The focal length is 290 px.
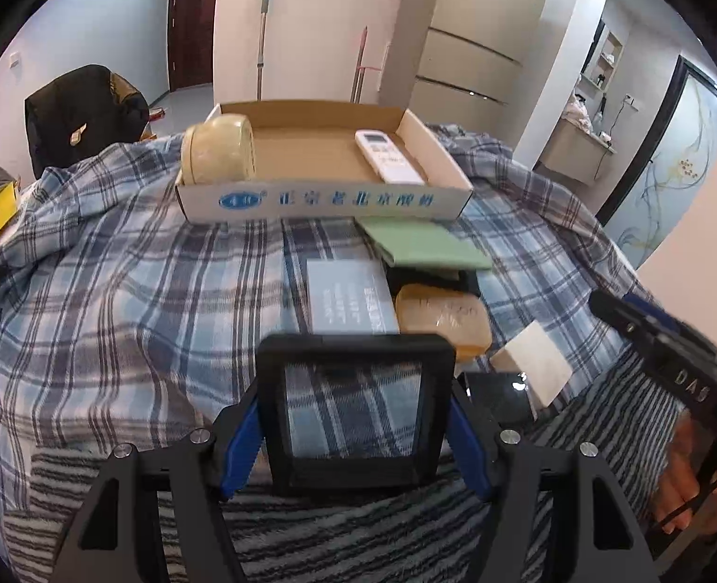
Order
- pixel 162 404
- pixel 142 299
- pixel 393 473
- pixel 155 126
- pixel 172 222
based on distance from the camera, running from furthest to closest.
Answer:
pixel 155 126 > pixel 172 222 > pixel 142 299 > pixel 162 404 > pixel 393 473

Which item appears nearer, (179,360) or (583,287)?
(179,360)

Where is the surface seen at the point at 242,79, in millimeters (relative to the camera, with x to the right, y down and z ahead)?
(-605, -1129, 1129)

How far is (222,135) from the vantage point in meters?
0.162

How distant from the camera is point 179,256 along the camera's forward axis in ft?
0.579

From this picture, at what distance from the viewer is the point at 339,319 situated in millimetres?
148

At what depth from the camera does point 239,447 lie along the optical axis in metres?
0.071

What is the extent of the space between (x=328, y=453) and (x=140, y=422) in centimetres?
9.8

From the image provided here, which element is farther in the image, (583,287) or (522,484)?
(583,287)

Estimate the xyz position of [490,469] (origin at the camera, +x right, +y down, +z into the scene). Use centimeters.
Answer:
(3.6, 4.7, 6.1)

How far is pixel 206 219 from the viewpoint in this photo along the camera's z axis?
19.4cm

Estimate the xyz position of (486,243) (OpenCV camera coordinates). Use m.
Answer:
(0.118, -0.045, 0.247)

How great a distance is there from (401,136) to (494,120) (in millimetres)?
1228

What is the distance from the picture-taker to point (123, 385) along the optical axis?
117 mm

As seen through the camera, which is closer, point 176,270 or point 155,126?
point 176,270

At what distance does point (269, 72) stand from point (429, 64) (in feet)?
2.671

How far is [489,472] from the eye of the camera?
60 millimetres

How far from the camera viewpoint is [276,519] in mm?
88

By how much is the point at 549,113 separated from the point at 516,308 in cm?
172.9

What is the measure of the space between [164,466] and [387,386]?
0.384ft

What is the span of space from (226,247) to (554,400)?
257 millimetres

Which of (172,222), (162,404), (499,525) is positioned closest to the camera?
(499,525)

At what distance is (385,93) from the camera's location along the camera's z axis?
4.244 ft
